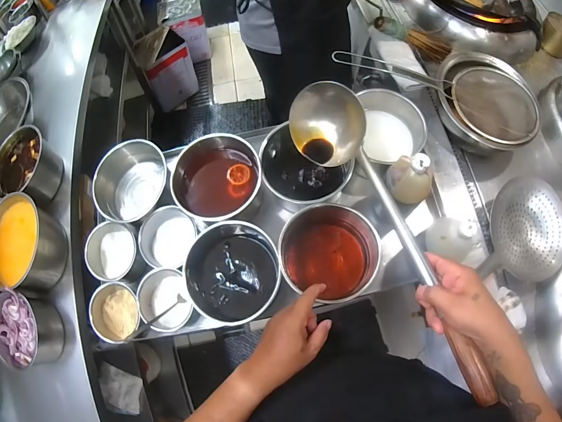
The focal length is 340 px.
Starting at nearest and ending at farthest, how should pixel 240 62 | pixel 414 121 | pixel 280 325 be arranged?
pixel 280 325 → pixel 414 121 → pixel 240 62

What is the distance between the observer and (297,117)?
0.57m

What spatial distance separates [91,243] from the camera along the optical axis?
0.64 meters

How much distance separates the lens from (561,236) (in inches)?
25.19

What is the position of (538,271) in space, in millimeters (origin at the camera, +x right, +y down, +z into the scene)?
(615, 143, 637)

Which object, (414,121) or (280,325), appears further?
(414,121)

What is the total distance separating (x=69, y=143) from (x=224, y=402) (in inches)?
27.18

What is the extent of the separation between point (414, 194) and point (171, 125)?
4.921ft

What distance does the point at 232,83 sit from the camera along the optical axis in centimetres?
172.6

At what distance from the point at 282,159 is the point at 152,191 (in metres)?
0.30

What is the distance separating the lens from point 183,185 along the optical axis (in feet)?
2.24

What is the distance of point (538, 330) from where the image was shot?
2.103 feet

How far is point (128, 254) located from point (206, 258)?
19.5 centimetres

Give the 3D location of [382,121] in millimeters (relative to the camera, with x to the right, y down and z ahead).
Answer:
(206, -186, 664)

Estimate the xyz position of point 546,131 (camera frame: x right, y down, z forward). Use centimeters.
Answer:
(78.5, -25.4, 77.1)

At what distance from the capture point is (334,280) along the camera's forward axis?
0.66m

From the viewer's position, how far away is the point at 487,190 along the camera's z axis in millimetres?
766

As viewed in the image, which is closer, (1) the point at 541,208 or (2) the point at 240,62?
(1) the point at 541,208

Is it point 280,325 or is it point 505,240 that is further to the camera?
point 505,240

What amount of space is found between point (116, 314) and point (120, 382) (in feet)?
1.17

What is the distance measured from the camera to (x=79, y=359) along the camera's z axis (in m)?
0.56

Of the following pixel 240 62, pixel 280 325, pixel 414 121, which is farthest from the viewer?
pixel 240 62

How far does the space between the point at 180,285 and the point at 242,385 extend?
1.062 feet
